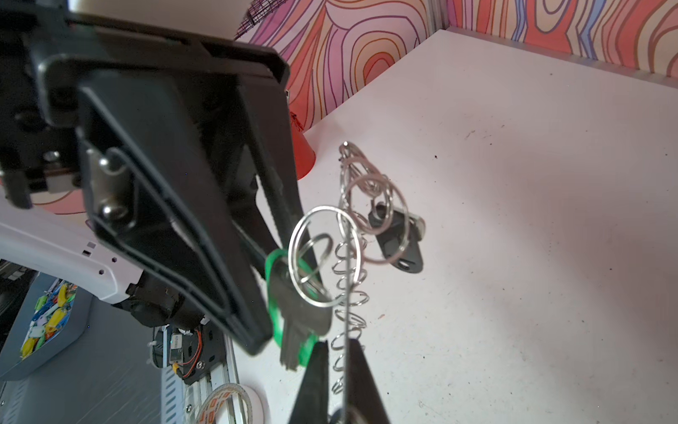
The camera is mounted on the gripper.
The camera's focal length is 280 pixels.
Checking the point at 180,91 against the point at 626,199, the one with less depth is the point at 180,91.
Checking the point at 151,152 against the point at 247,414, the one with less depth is the point at 151,152.
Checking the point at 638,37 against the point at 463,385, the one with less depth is the point at 463,385.
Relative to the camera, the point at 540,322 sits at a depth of 31.2 cm.
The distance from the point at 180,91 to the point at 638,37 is 63.1 cm.
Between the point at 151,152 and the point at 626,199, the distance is 47.3 cm.
